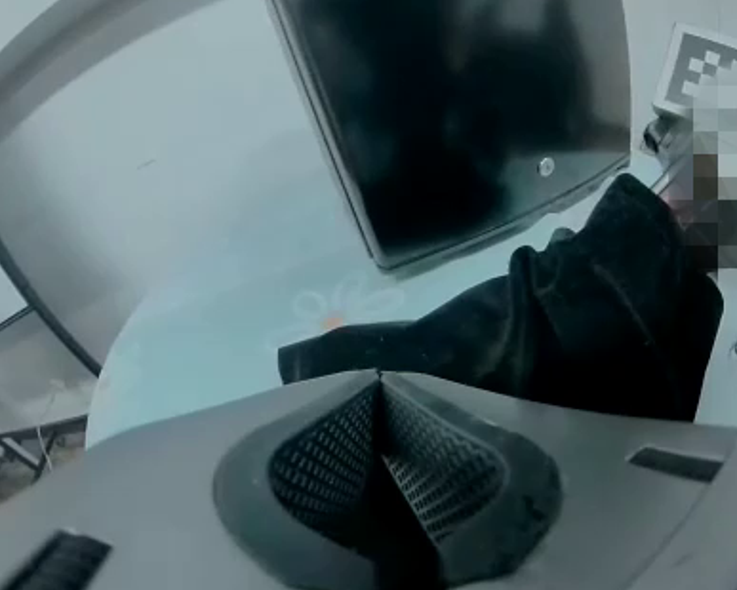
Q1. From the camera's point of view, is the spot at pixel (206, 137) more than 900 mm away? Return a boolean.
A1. False

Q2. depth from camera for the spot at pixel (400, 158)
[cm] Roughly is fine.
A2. Around 22 cm

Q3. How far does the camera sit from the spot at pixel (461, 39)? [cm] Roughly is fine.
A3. Around 17 cm

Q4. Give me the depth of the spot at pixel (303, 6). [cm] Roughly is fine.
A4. Around 14 cm

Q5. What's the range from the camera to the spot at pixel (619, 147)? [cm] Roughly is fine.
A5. Around 27 cm

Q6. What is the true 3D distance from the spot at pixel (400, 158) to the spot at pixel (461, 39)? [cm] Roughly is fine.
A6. Around 12 cm

